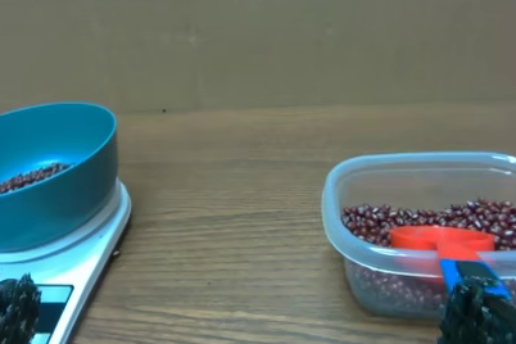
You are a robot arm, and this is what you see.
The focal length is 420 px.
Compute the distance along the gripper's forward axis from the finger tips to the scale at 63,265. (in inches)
7.4 inches
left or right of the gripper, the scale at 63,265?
left
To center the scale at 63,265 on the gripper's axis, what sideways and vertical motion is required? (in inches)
5.7 inches left, 5.9 inches down
